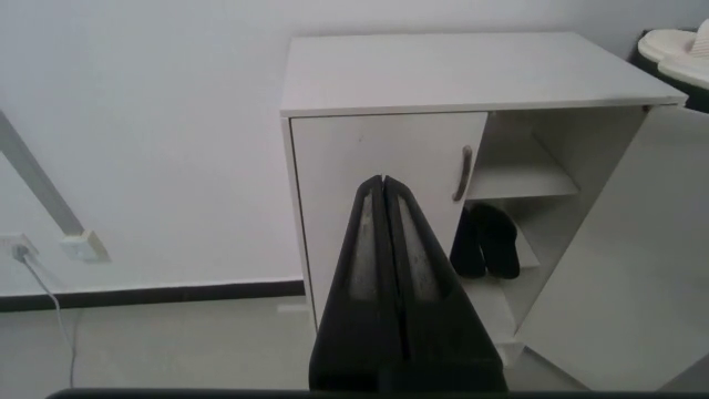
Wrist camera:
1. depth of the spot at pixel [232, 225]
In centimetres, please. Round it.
91 cm.
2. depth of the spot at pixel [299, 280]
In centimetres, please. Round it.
107 cm.
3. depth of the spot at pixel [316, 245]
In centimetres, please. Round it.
56 cm.
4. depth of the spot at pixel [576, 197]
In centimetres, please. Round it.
65 cm.
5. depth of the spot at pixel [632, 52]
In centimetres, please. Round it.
70 cm.
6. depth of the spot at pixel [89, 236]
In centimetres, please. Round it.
88 cm.
